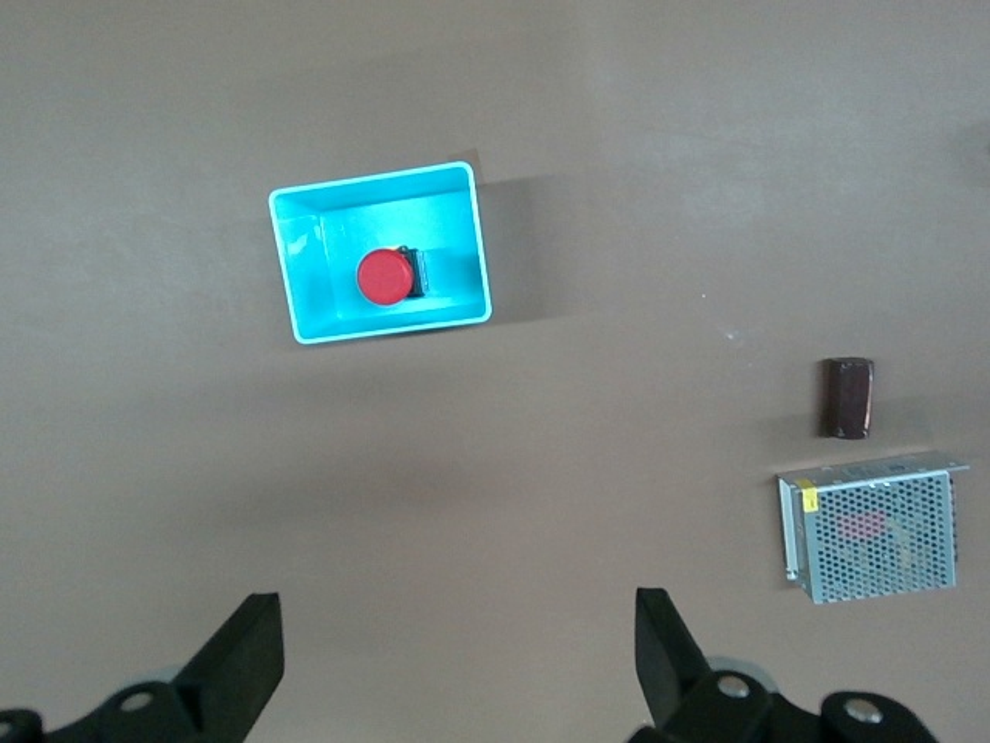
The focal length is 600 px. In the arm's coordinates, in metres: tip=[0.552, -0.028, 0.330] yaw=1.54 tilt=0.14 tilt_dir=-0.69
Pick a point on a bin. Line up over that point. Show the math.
Bin: pixel (373, 183)
Where the gripper would land: (522, 371)
Offset right in the picture ≈ -0.101 m
Offset up in the picture ≈ 0.147 m
Picture right, in the arm's axes = (cos(yaw), sin(yaw)) = (cos(1.54), sin(1.54)) = (0.031, 1.000)
Picture up, in the arm's axes = (-sin(yaw), cos(yaw)) = (-1.000, 0.031)
Move = offset right · picture right + offset up · picture up = -0.101 · (0.031, 1.000) + 0.147 · (-1.000, 0.031) = (-0.150, -0.096) m
New position = tip + move = (0.552, -0.028) + (-0.150, -0.096) = (0.402, -0.124) m
Distance to move = √((-0.150)² + (-0.096)²) = 0.178 m
Lined up before moving (within 0.02 m)? 0.178 ≥ 0.02, so no
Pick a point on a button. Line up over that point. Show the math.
Button: pixel (384, 277)
Where the gripper would land: (522, 371)
Offset right in the picture ≈ -0.093 m
Offset up in the picture ≈ 0.081 m
Picture right, in the arm's axes = (cos(yaw), sin(yaw)) = (cos(1.54), sin(1.54)) = (0.031, 1.000)
Picture up, in the arm's axes = (-sin(yaw), cos(yaw)) = (-1.000, 0.031)
Move = offset right · picture right + offset up · picture up = -0.093 · (0.031, 1.000) + 0.081 · (-1.000, 0.031) = (-0.084, -0.090) m
New position = tip + move = (0.552, -0.028) + (-0.084, -0.090) = (0.468, -0.118) m
Distance to move = √((-0.084)² + (-0.090)²) = 0.123 m
Lined up before moving (within 0.02 m)? 0.123 ≥ 0.02, so no
